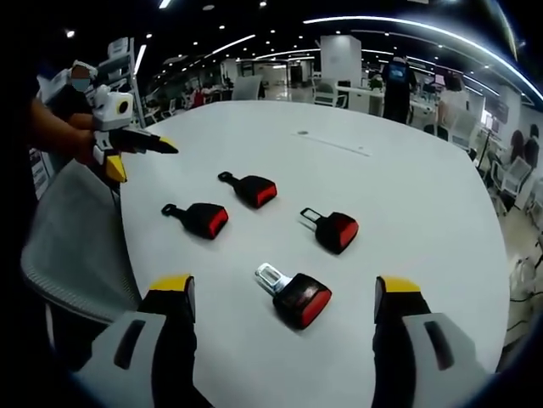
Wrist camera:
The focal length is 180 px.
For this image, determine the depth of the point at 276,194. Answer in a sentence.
The point at 276,194 has a depth from the camera of 0.317 meters.
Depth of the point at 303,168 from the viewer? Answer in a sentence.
The point at 303,168 lies at roughly 0.396 meters from the camera.
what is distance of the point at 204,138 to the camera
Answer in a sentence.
The point at 204,138 is at a depth of 0.670 meters.
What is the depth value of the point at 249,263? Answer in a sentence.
The point at 249,263 has a depth from the camera of 0.220 meters.
